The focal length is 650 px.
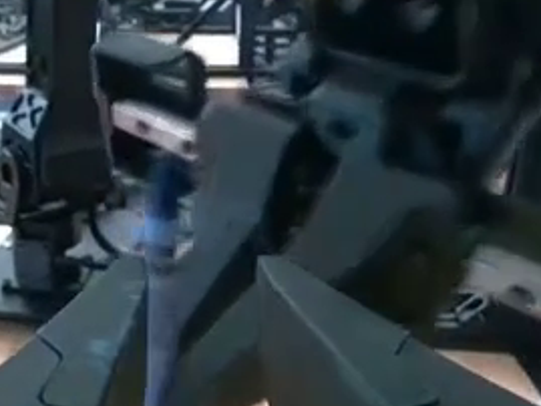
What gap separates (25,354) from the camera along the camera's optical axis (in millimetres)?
67

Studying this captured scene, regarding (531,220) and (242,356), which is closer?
(242,356)

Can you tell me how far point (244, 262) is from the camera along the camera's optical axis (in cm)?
15.7

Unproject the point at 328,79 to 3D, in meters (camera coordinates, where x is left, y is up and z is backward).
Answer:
(-0.015, 0.034, -0.181)

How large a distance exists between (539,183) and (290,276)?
16.42 inches

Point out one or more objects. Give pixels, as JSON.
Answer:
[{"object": "bluish stick", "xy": [155, 310]}]

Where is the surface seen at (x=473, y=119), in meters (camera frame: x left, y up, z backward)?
(-0.049, 0.021, -0.172)

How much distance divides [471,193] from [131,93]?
0.369 feet

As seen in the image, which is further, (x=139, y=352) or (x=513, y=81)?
(x=513, y=81)

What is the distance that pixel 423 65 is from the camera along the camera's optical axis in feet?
0.565

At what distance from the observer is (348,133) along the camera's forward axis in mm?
175

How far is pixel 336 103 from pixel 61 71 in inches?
12.21

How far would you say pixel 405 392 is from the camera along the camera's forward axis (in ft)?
0.218

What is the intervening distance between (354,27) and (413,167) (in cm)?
3.9

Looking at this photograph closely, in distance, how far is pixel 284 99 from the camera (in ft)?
0.585

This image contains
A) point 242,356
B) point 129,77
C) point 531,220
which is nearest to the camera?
point 242,356

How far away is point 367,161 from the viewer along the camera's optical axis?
0.160 m

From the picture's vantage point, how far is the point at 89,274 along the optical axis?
0.522 metres
